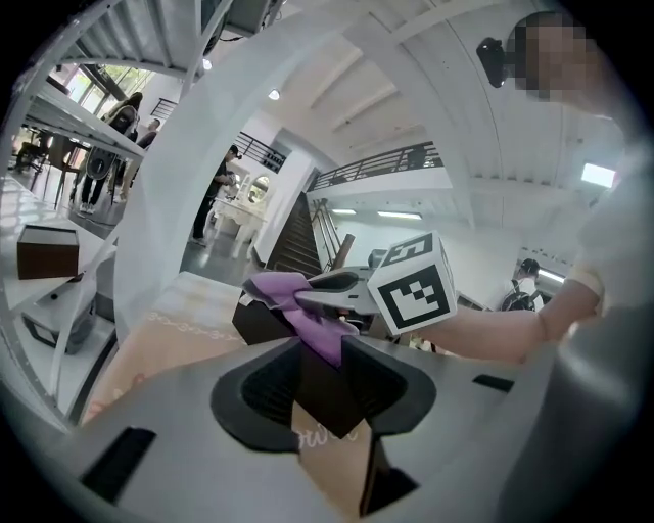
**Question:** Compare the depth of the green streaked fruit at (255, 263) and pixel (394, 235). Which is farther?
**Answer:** No green streaked fruit in this image

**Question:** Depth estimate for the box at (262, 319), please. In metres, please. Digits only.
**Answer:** 0.21

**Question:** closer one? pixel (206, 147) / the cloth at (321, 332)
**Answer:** cloth at (321, 332)

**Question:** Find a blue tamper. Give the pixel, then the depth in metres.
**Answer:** Can't see any blue tamper

